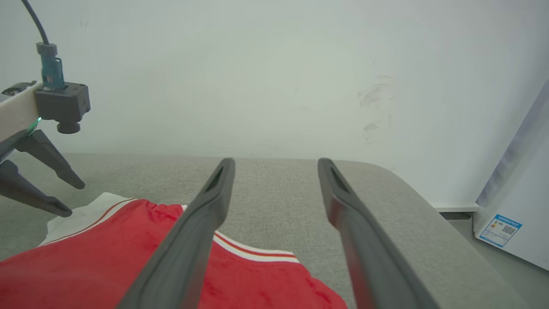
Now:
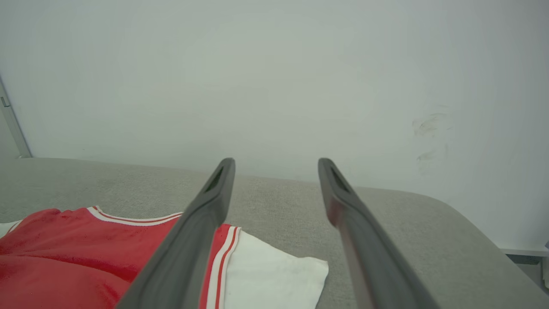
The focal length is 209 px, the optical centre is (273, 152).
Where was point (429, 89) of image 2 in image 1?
[373, 59]
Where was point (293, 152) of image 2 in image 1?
[243, 128]
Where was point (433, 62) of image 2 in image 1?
[376, 31]
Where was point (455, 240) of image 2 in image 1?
[390, 201]
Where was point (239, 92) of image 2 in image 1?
[176, 62]
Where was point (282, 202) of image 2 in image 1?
hidden
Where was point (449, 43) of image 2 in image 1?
[391, 11]
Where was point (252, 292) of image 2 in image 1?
hidden
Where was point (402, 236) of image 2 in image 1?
hidden
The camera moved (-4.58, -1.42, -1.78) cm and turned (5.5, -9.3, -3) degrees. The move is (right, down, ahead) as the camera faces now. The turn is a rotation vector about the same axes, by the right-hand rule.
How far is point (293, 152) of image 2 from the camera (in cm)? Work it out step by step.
Same point in image 1: (243, 128)
Lens distortion: small
Without the rotation = (243, 128) rotated by (-5.5, 9.3, 3) degrees = (278, 148)
Disparity in x = 278 - 293 = -15 px
Pixels from centre = 278 - 273 = 5 px
Depth = (focal length * move right - pixels from centre * move ahead) / disparity = (209 * (-4.58) - 5 * (-1.78)) / (-15) = (-957.22 - (-8.9)) / (-15) = -948.32 / (-15) = 63.2 cm
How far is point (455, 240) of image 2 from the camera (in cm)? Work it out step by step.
Same point in image 1: (390, 201)
Lens distortion: too large to triangulate
Estimated depth ~ 31.5 cm
